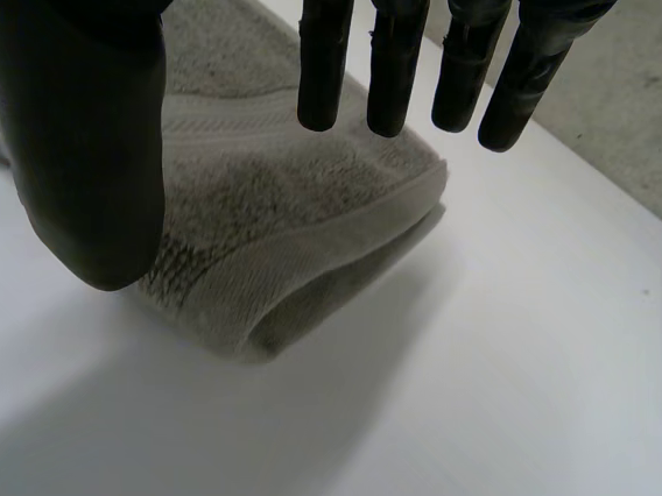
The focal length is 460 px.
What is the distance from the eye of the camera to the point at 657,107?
525 millimetres

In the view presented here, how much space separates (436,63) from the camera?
0.56 meters

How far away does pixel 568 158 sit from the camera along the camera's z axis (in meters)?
0.54

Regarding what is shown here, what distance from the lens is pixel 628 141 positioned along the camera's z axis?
0.55 m

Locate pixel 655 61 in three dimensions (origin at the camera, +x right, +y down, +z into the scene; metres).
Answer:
(0.358, -0.207, 0.512)

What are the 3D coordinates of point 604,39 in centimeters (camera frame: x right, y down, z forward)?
(31.2, -23.9, 52.8)

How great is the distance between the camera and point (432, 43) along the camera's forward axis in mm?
615

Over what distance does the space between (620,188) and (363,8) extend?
38.5 cm

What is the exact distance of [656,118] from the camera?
529 millimetres

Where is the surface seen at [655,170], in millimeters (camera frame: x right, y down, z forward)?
(382, -91, 546)

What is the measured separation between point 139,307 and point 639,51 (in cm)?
59.3

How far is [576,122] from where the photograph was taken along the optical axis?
0.57 metres

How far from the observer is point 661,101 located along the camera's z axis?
522mm

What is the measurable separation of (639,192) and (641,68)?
144 mm

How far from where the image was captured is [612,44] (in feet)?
1.73
